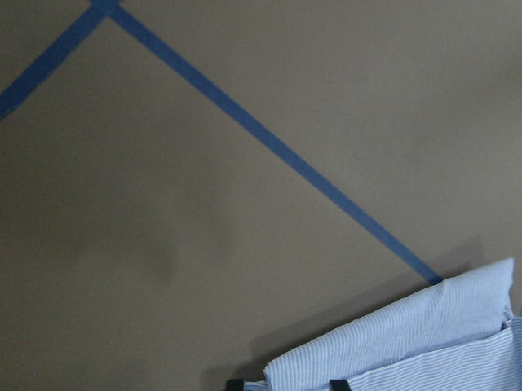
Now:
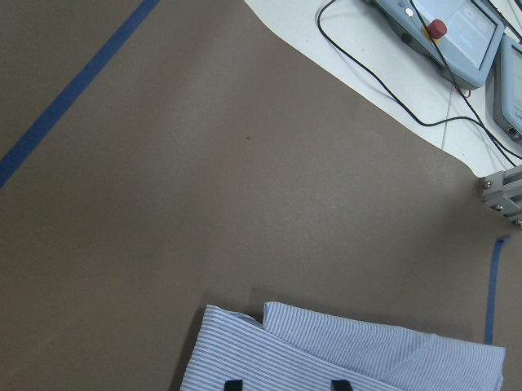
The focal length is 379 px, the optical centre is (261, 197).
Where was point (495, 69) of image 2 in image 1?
out of view
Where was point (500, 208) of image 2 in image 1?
out of view
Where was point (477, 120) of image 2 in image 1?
out of view
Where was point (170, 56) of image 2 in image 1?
out of view
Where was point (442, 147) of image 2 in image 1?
out of view
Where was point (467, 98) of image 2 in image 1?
out of view
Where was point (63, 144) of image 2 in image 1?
out of view
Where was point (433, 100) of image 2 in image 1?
out of view
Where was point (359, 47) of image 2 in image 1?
out of view
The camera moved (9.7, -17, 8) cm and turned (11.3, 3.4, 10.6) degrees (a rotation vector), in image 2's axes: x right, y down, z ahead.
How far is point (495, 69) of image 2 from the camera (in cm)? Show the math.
Same point in image 1: out of view, so can't triangulate
Depth ~ 70.3 cm
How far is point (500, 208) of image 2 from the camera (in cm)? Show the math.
Same point in image 1: out of view, so can't triangulate
Depth ~ 39.1 cm
